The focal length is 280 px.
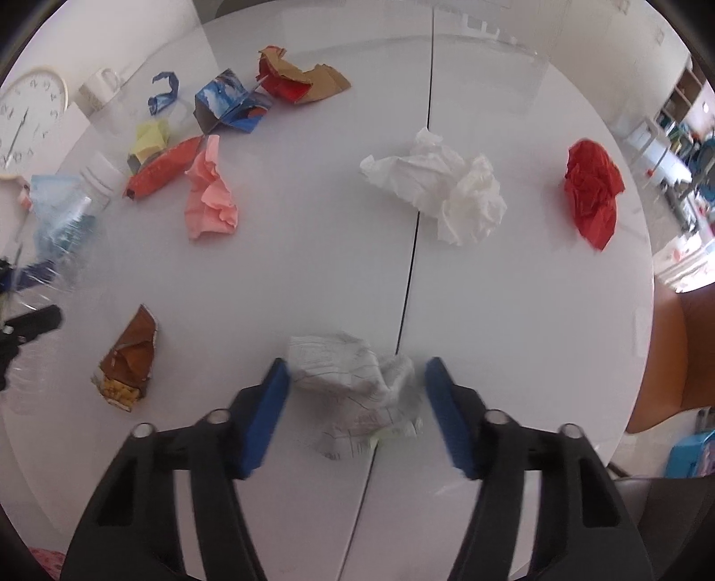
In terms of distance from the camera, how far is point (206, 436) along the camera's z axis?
6.3cm

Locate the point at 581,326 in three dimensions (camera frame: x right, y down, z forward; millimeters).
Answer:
(133, 18, 121)

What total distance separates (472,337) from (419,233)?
0.06m

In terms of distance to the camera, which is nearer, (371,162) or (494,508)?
(494,508)

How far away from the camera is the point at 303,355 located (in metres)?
0.12

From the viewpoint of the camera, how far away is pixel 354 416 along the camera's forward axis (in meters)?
0.11

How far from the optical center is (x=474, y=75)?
7.84 inches

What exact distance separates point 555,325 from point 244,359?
168mm

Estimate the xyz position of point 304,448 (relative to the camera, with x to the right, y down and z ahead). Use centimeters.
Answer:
(-2.4, 7.2, 11.3)

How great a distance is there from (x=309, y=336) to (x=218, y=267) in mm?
72

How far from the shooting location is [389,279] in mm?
136

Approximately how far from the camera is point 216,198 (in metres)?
0.14

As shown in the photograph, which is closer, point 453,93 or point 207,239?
point 207,239

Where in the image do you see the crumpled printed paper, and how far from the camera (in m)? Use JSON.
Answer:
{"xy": [358, 385], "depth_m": 0.105}

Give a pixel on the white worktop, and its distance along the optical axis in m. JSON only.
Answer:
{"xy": [514, 313], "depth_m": 0.127}

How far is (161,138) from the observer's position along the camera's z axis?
17.7cm

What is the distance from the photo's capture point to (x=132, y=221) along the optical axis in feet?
0.54

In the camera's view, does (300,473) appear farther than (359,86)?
No

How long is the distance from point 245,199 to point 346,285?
0.09 meters
